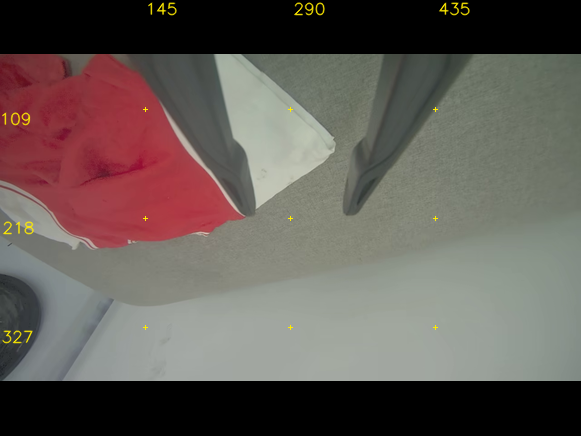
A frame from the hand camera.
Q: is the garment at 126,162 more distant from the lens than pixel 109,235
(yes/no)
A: no
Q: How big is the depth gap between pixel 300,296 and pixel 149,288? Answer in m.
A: approx. 0.097 meters
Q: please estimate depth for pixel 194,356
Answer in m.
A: approx. 0.599 meters
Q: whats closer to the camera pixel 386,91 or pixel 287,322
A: pixel 386,91
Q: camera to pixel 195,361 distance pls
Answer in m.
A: approx. 0.586 meters
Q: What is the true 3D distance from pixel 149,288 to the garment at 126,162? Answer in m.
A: approx. 0.369 meters
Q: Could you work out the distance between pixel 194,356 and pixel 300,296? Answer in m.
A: approx. 0.344 meters
